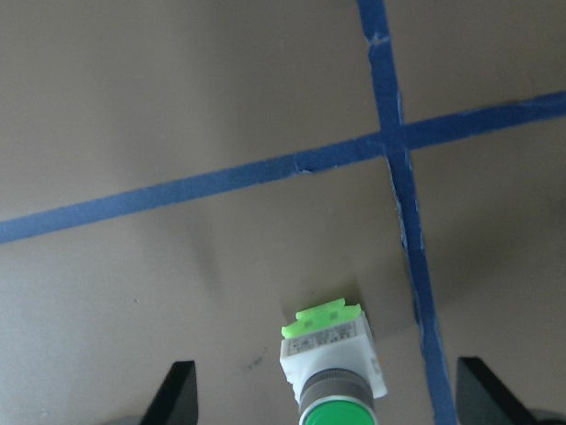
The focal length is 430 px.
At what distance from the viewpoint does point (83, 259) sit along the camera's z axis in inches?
7.81

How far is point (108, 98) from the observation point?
178 millimetres

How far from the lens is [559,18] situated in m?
0.162

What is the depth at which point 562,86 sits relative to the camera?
6.62 inches

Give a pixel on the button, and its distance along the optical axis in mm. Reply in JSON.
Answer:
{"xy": [331, 377], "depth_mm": 152}

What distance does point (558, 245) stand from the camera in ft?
0.611

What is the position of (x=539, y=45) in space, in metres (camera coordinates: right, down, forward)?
(0.101, -0.066, 0.165)

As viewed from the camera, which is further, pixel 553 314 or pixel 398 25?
pixel 553 314

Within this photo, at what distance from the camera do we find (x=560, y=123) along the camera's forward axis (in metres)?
0.172

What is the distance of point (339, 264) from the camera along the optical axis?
19.3cm

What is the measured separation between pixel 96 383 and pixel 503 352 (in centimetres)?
20.2

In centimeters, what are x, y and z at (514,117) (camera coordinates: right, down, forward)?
(9.5, -3.9, 17.2)

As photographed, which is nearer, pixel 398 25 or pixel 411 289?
pixel 398 25

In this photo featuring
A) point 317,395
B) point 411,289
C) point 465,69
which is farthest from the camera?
point 411,289

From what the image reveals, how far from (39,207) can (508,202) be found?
207 millimetres

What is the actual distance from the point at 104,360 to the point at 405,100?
0.614 ft

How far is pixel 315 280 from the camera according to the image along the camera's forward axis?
0.643ft

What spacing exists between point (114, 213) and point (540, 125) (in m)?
0.186
